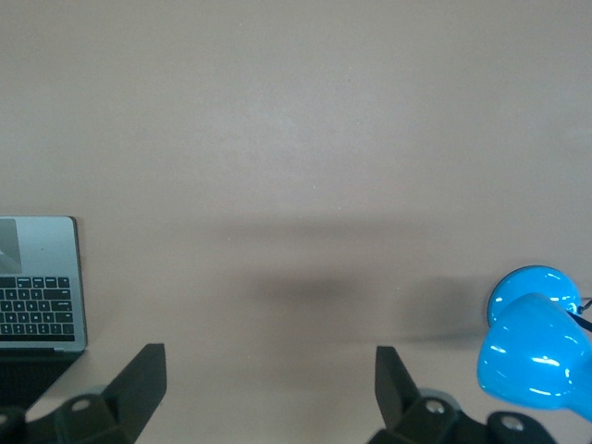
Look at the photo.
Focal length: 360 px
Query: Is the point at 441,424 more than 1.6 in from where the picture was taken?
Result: Yes
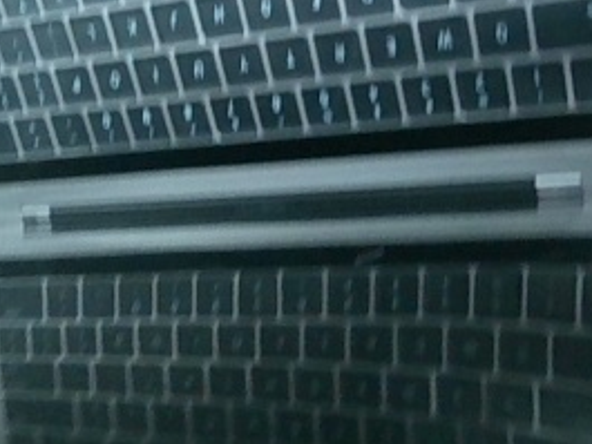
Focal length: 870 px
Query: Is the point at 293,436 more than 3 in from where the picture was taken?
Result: Yes
